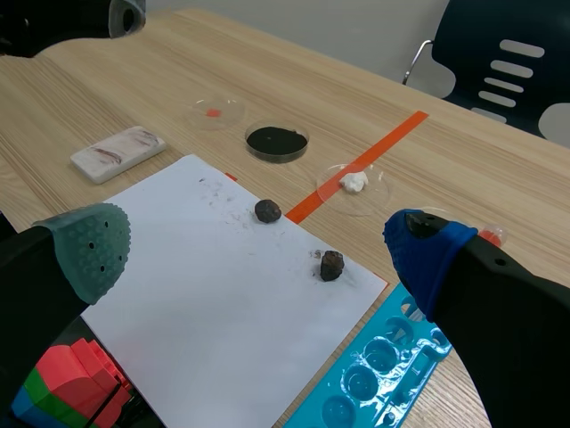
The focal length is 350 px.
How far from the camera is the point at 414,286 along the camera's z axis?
4.13 inches

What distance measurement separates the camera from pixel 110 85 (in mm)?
583

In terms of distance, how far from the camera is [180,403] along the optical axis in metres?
0.258

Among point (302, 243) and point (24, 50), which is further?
point (302, 243)

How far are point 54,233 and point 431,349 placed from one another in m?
0.261

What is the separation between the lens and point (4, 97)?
544mm

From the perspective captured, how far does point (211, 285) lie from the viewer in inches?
12.90

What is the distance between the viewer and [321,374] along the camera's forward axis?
0.276 m

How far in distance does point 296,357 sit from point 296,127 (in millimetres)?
336

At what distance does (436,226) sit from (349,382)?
0.199m

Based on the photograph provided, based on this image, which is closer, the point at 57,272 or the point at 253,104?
the point at 57,272

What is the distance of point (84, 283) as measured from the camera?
3.69 inches

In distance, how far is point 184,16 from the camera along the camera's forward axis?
32.22 inches

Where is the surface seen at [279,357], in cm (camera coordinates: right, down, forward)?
(-0.9, 11.9, 28.5)

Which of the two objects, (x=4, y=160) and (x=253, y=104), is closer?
(x=4, y=160)

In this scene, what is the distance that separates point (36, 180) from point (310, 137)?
0.353 m

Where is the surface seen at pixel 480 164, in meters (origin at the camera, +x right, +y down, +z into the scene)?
(0.259, -0.065, 0.472)

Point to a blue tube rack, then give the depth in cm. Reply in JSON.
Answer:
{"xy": [374, 375], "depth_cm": 25.6}
